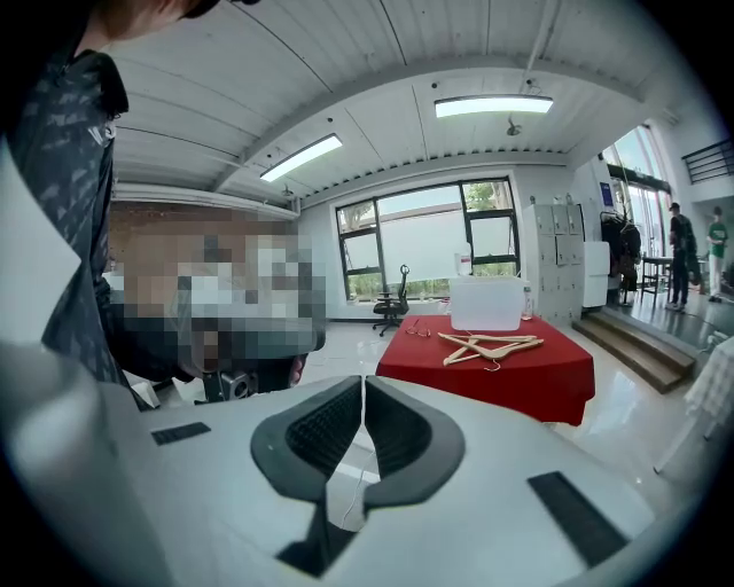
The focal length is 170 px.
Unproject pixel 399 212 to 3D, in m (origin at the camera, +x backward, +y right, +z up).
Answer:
(-3.453, 0.813, 1.622)

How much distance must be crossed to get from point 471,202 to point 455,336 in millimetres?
3294

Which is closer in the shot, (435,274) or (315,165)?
(315,165)

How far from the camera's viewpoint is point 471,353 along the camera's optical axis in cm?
58.8

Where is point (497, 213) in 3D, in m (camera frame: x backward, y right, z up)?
(-2.666, 2.578, 1.440)

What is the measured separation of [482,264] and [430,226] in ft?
4.190

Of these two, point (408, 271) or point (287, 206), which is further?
point (287, 206)

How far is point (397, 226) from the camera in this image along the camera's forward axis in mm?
3520

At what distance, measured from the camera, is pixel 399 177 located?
2.901 metres

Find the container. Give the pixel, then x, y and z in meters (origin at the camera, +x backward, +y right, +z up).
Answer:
(486,304), at (-0.737, 0.608, -0.071)

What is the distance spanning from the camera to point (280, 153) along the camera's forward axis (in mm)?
2021

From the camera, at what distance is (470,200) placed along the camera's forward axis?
9.282 feet

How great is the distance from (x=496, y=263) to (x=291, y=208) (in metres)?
4.630

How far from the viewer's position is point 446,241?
125.93 inches

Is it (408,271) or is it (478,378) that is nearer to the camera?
(478,378)

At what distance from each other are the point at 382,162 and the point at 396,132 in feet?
2.624

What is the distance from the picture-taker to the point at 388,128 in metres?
1.838

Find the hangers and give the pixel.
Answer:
(486,345)

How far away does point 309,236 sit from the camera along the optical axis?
4006mm
